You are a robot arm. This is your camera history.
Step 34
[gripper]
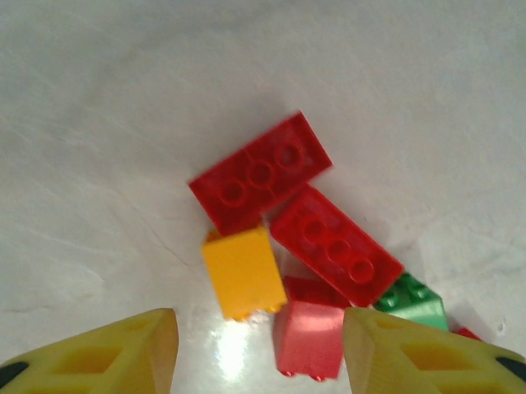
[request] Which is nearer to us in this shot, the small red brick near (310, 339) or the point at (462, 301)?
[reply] small red brick near (310, 339)
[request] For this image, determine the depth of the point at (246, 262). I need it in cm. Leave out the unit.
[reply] 15.6
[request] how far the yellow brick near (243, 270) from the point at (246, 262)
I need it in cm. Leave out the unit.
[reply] 0.4
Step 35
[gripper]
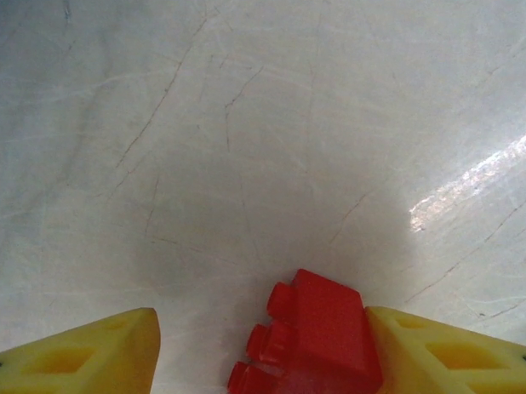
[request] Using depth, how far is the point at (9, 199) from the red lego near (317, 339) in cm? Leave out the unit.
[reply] 9.0
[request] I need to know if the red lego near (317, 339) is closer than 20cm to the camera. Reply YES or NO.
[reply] YES
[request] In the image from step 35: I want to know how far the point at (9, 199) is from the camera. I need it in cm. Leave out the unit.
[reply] 9.1
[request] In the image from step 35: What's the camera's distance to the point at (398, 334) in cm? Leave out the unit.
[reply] 7.3
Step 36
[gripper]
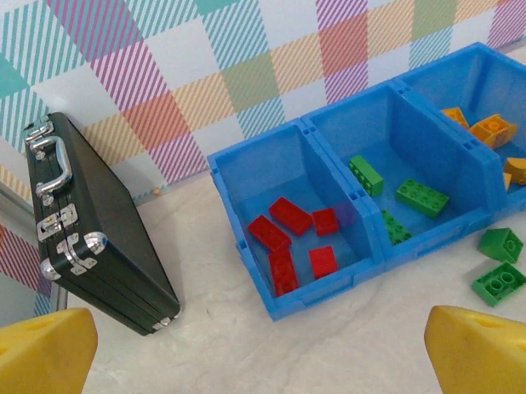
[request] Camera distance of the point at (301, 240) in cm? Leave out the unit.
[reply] 50.1
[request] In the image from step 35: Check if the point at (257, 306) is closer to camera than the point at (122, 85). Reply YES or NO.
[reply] NO
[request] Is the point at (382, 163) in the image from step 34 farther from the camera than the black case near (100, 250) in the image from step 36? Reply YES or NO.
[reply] NO
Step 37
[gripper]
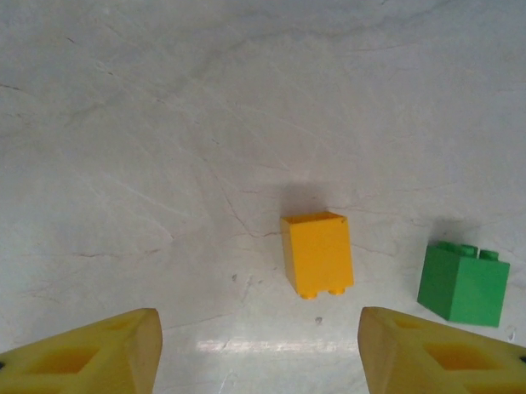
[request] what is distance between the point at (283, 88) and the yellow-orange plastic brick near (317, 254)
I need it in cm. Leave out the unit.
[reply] 10.0
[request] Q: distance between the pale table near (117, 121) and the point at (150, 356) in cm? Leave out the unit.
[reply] 14.8
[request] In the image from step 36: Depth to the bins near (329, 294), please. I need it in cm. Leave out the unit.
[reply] 41.2
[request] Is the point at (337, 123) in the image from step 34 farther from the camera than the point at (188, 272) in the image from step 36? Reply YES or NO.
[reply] NO
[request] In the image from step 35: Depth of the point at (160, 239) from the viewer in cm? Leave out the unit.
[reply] 9.4
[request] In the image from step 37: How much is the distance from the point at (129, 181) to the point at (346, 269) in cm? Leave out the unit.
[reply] 13.3
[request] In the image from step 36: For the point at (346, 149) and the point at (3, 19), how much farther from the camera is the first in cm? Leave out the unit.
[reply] 15.6
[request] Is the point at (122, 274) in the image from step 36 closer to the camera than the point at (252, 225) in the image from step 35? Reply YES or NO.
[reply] NO
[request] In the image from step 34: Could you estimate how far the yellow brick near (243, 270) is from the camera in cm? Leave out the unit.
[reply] 15.6
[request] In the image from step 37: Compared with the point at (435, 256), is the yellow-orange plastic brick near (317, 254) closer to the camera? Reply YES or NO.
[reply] YES
